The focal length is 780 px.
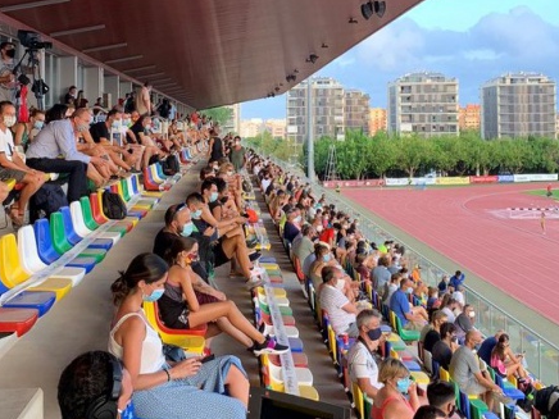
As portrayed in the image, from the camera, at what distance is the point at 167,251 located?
472cm

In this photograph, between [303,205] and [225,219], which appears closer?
[225,219]

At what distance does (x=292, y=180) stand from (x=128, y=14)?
9.90 m

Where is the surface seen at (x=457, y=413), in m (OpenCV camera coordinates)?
(1.66, 1.91, 7.29)

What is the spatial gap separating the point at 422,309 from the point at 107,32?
7605 mm

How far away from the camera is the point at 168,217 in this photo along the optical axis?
5.51 meters

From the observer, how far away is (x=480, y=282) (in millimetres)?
22926

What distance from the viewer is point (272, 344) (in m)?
4.89

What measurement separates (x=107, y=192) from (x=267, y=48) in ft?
45.3

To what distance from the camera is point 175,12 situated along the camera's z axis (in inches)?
492

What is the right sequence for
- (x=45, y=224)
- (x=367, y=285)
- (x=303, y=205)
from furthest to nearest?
1. (x=303, y=205)
2. (x=367, y=285)
3. (x=45, y=224)

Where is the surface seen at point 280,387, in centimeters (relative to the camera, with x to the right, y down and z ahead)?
(0, 100, 437)

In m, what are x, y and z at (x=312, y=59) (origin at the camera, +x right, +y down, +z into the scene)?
(0.96, -4.42, 22.96)

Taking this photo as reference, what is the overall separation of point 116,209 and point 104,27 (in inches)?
285

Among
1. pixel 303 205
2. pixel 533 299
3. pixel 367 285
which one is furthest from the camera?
pixel 533 299

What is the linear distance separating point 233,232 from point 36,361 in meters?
3.41

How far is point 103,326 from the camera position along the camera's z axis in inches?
195

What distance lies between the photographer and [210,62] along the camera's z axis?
70.3 feet

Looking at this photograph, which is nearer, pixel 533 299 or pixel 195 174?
pixel 195 174

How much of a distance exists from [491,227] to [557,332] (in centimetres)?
2426

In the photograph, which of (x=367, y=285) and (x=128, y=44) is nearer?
(x=367, y=285)

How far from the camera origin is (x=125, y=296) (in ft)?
11.6

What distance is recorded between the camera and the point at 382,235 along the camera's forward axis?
18.7 m
